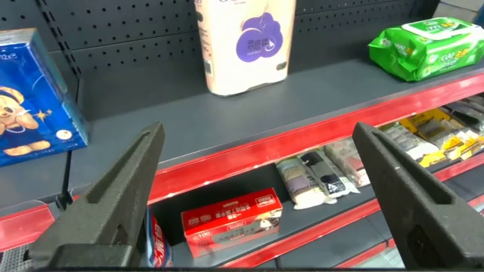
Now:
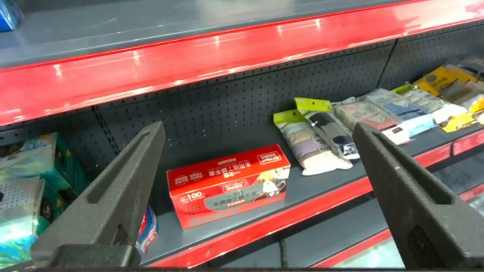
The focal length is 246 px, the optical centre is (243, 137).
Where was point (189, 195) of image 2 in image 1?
[200, 234]
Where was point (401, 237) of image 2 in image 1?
on the gripper
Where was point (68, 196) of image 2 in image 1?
hidden
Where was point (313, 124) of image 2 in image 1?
[304, 163]
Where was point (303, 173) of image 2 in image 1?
[294, 207]
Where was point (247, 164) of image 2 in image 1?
[247, 206]
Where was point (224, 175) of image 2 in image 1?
[228, 217]
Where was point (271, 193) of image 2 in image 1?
[266, 228]
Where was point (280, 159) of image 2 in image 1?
[274, 202]
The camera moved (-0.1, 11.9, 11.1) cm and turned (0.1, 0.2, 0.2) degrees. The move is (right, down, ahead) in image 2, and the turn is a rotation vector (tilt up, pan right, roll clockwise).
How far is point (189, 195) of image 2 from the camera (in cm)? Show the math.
Same point in image 1: (200, 234)
Lens distortion: small
Corrected for the turn = (200, 234) rotated by (-0.1, -0.2, -0.2) degrees = (199, 235)
Disparity in y = 235 - 195 = 40 px
Pixels from centre = 235 - 137 = 98 px
Depth = (focal length * move down - pixels from centre * move ahead) / disparity = (246 * 11.9 - 98 * 11.1) / 40 = (2927.4 - 1087.8) / 40 = 1839.6 / 40 = 46.0 cm
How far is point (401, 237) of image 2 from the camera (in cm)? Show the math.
Same point in image 1: it moves with the camera, so can't triangulate
Depth by eye: about 8.9 cm
